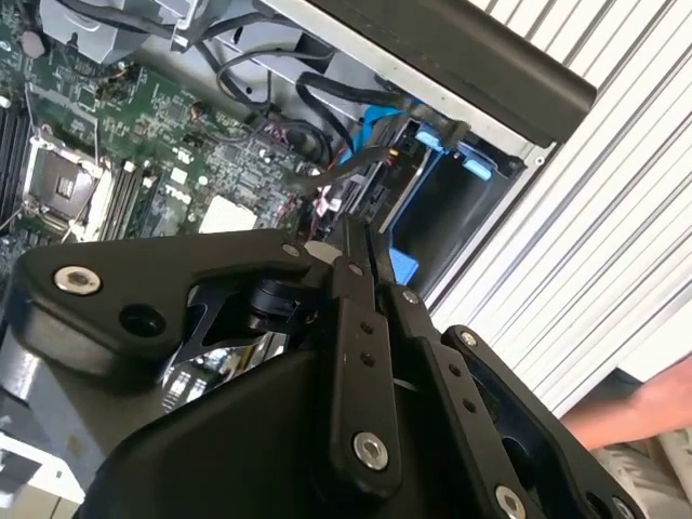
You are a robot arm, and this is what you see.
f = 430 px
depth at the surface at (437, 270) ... 28.0 centimetres
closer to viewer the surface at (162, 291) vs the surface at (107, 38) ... the surface at (162, 291)
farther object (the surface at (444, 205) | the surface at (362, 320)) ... the surface at (444, 205)
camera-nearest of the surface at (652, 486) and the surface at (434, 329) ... the surface at (434, 329)
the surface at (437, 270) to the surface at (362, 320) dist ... 19.3 centimetres
